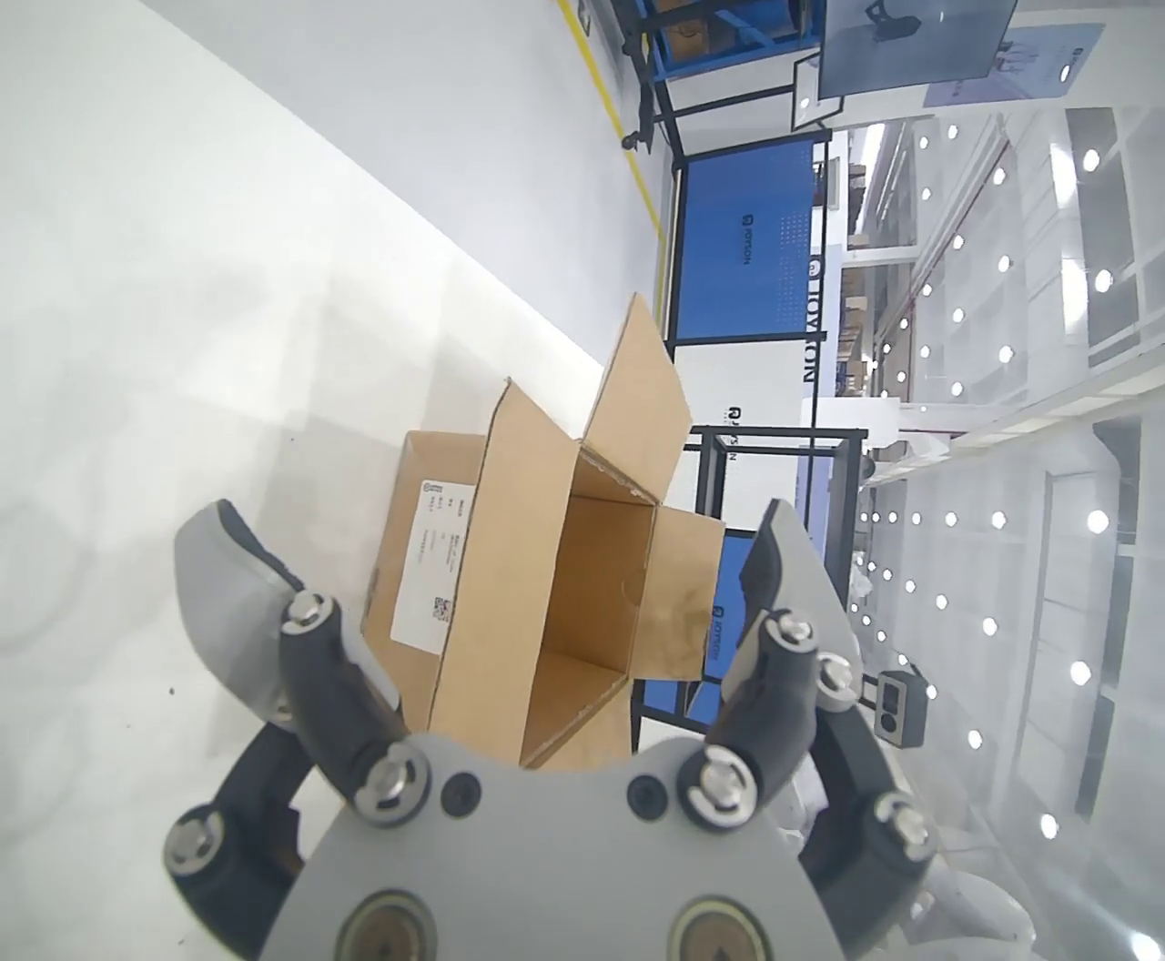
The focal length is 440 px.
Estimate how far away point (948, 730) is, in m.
4.173
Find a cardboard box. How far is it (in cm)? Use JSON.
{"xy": [535, 579], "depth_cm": 24.8}
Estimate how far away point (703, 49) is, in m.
2.288
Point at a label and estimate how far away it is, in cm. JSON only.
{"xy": [422, 615], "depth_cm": 33.5}
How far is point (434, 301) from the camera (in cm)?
38.7
